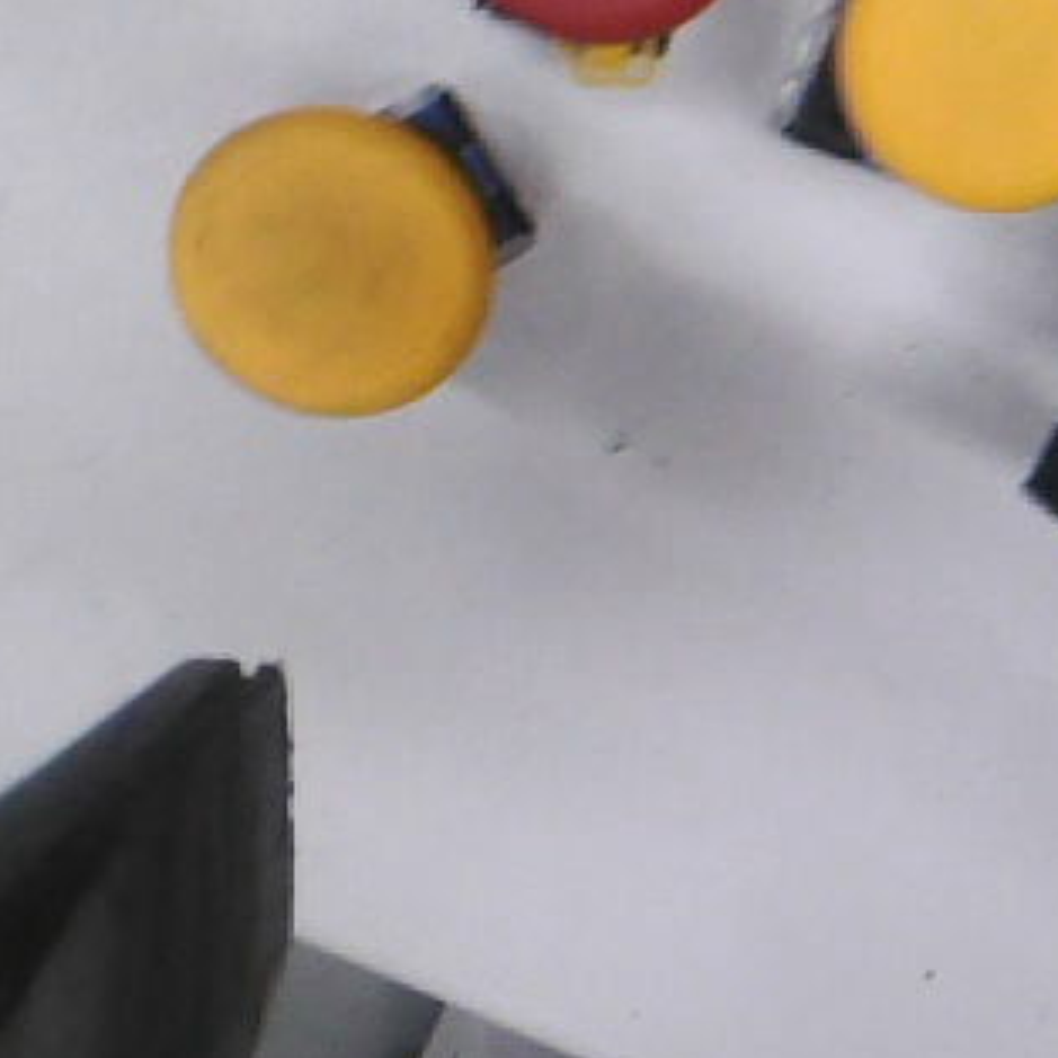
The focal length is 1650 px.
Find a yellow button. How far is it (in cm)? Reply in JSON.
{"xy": [332, 251], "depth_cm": 19.7}
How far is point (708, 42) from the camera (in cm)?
26.9
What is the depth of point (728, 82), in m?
0.270
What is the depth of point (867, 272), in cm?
27.7
